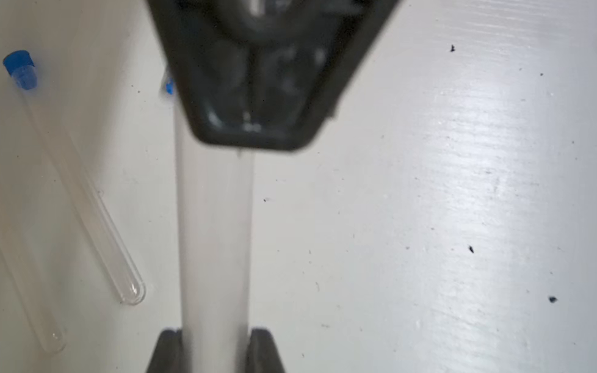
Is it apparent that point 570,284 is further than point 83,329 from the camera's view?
Yes

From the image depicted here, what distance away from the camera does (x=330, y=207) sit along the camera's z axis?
0.234m

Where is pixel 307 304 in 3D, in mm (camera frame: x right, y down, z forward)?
(2, 55, 228)

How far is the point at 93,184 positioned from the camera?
0.224 metres

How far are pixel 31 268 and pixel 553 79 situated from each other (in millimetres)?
307

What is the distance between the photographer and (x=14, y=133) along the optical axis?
0.224 metres

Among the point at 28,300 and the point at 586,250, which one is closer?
the point at 28,300

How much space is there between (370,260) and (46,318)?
0.585 ft

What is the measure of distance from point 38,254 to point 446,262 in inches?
8.70

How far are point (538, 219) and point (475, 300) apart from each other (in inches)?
2.00

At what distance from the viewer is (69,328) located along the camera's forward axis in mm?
216

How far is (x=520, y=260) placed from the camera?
238 mm

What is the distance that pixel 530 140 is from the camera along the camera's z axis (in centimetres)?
24.6

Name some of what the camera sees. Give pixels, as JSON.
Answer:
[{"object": "clear test tube", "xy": [215, 237]}]

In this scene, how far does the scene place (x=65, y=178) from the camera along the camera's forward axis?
8.80 inches

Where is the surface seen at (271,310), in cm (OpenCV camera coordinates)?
(-1.7, 5.9, 22.6)

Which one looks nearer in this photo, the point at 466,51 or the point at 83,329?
the point at 83,329

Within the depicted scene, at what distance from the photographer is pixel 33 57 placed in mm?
229
